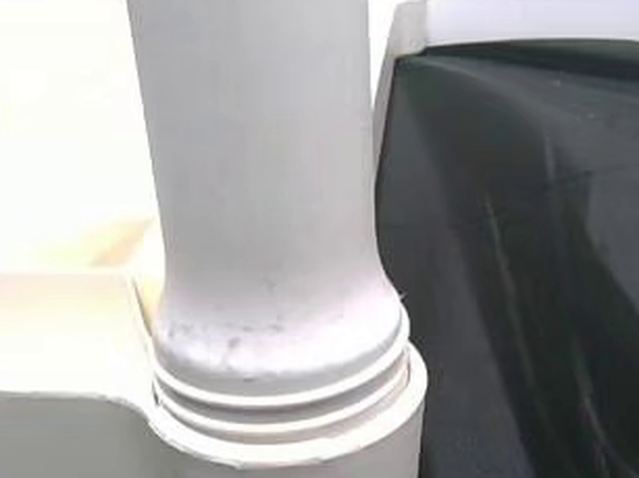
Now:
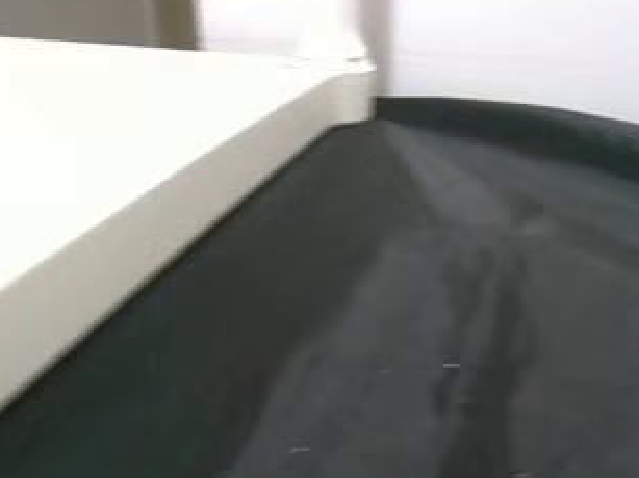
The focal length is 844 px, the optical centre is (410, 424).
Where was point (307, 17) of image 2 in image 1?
out of view
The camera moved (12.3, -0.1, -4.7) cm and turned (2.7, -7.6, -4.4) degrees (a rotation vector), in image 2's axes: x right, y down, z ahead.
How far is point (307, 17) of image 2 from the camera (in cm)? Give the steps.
Match in image 1: out of view, so can't triangulate
Depth by eye ≈ 54.7 cm
